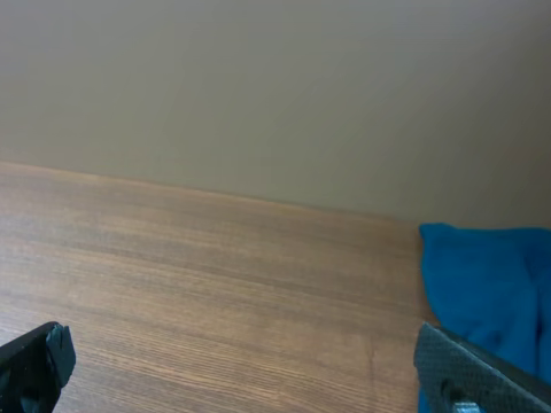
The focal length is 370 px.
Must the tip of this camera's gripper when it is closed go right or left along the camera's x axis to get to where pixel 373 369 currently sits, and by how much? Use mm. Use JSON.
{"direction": "right", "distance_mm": 94}

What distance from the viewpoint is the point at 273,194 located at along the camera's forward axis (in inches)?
24.76

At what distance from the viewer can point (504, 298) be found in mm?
419

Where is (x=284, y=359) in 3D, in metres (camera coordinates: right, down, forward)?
(0.007, 0.136, 0.332)

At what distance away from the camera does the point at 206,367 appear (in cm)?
31.2

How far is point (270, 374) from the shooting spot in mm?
316

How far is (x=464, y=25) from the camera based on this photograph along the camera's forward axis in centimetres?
49.7

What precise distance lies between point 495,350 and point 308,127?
1.207ft

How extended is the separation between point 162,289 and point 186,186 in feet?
0.911

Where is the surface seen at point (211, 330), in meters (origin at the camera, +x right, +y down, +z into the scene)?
(-0.061, 0.119, 0.351)

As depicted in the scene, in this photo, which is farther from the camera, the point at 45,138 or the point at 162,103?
the point at 45,138

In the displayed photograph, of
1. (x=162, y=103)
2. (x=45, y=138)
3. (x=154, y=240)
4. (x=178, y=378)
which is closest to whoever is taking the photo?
(x=178, y=378)

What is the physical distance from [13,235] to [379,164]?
0.524 meters

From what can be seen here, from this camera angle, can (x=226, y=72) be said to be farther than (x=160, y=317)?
Yes

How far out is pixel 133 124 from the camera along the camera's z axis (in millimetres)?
600

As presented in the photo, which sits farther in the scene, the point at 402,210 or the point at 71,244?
the point at 402,210

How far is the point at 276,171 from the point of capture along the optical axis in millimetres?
610

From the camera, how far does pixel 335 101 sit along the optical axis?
21.81 inches

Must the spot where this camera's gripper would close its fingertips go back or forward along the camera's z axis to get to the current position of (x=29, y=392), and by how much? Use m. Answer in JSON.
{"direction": "back", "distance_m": 0.019}

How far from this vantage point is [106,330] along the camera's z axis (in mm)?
332

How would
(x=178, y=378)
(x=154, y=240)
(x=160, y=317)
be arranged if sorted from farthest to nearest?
(x=154, y=240)
(x=160, y=317)
(x=178, y=378)

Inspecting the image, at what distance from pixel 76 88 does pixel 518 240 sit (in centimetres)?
71.7

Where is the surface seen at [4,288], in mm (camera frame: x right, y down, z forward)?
(-281, 85, 361)

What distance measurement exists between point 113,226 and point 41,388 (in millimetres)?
452

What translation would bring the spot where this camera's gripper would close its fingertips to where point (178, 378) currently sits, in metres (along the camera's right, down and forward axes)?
(-0.071, 0.106, 0.204)

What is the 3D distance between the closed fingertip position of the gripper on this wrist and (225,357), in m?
0.254

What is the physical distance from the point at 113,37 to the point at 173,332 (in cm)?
45.2
